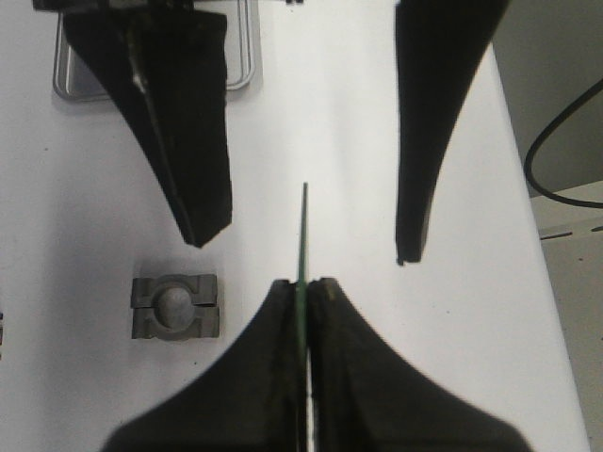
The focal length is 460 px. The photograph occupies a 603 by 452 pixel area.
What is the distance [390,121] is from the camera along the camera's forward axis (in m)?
0.33

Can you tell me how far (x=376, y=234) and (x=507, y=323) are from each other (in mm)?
98

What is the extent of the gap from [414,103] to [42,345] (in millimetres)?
292

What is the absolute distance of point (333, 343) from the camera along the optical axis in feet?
0.28

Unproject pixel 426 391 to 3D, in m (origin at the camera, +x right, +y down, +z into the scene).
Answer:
(0.019, 0.028, 0.070)

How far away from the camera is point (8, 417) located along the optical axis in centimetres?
28.3

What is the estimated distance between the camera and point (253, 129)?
0.33 meters

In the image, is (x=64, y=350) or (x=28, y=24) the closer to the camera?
(x=64, y=350)

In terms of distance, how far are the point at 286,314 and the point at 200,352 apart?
20.9 cm

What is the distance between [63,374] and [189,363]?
0.257ft

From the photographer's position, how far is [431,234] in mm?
309

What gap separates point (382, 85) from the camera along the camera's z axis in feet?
1.11

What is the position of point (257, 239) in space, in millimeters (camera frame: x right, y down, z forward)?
(-30, 23, 311)

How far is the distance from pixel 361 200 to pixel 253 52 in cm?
13.9

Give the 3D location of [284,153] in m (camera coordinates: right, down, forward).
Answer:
(-0.013, -0.037, 0.327)

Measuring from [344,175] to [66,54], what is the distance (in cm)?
22.8

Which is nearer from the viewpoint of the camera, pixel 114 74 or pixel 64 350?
pixel 114 74

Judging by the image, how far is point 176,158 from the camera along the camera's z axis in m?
0.13

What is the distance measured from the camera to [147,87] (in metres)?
0.12

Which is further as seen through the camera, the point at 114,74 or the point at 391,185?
the point at 391,185

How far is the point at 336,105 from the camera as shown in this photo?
336 mm

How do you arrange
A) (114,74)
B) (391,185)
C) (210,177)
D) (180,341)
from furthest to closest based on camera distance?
(391,185) → (180,341) → (210,177) → (114,74)

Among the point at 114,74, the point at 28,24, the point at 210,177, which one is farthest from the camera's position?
the point at 28,24
